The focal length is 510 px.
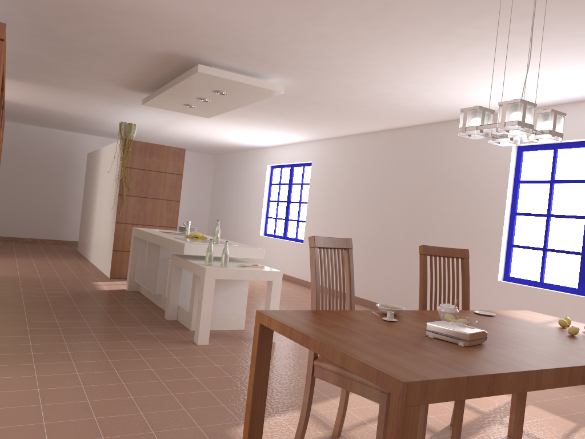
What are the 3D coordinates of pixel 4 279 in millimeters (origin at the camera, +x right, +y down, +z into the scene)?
(-3570, 740, 6276)

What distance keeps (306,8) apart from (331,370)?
2283mm

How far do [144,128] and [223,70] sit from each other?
507cm

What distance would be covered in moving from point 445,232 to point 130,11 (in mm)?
4138

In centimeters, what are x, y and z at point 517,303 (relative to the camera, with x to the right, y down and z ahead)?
(227, 85, 509)

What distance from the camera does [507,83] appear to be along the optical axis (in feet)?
14.4

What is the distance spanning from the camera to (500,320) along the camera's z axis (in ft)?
8.29

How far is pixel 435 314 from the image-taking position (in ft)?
8.17

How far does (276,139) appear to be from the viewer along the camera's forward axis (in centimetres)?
910

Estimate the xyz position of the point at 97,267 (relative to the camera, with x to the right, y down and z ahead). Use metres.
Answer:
(-3.15, 0.77, 8.17)

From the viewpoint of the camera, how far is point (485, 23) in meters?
3.23

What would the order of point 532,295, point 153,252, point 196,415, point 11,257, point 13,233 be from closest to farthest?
point 196,415 < point 532,295 < point 153,252 < point 11,257 < point 13,233

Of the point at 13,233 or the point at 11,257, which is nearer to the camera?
the point at 11,257

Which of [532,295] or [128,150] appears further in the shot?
[128,150]

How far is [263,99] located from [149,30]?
161 centimetres

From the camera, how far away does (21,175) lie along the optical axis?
10.7 meters

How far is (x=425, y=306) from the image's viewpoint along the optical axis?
2903 millimetres

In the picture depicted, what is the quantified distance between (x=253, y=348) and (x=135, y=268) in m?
4.59

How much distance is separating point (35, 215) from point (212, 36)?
8.56 metres

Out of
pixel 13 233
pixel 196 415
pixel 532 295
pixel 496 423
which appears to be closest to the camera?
pixel 196 415

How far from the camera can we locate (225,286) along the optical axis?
4.83 m

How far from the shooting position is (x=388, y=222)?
6901mm

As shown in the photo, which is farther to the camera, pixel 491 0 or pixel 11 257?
pixel 11 257
